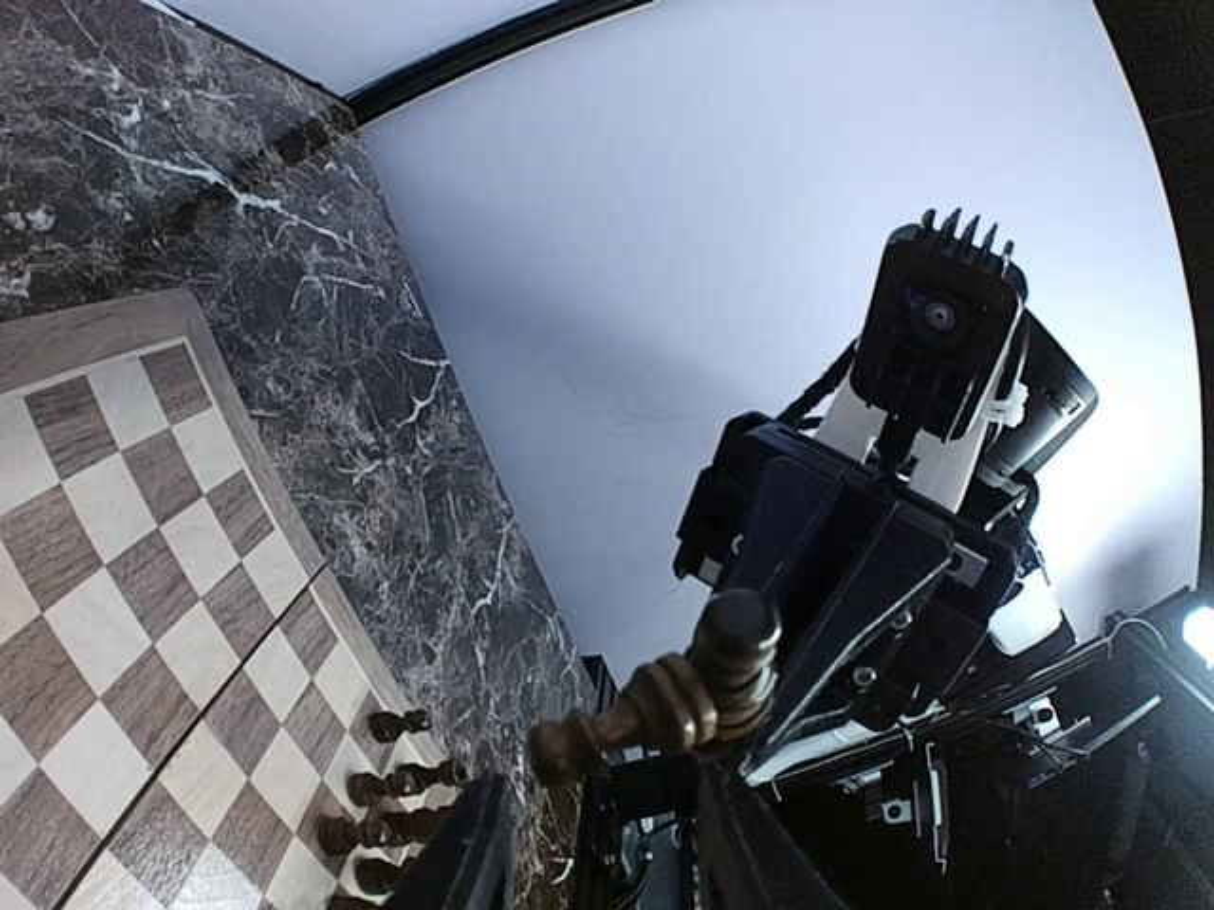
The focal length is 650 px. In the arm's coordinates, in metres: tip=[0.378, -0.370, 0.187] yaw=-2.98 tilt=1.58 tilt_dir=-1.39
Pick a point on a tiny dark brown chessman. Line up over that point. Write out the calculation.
Tiny dark brown chessman: at (386, 725)
Going straight down, the gripper lands at: (94, 858)
Gap right in the image ≈ 0.082 m
Gap up in the image ≈ 0.139 m
Image right, in the arm's axes = (cos(yaw), sin(yaw)) = (cos(-2.98), sin(-2.98)) = (-0.987, -0.161)
Image up, in the arm's axes = (-sin(yaw), cos(yaw)) = (0.161, -0.987)
Move = gap right × image right + gap up × image up = 0.082 × (-0.987, -0.161) + 0.139 × (0.161, -0.987) = (-0.059, -0.150) m
New position = tip + move = (0.378, -0.370) + (-0.059, -0.150) = (0.319, -0.520) m
Length of the move = √((-0.059)² + (-0.150)²) = 0.161 m
Lined up already (within 0.02 m)? 0.161 ≥ 0.02, so no
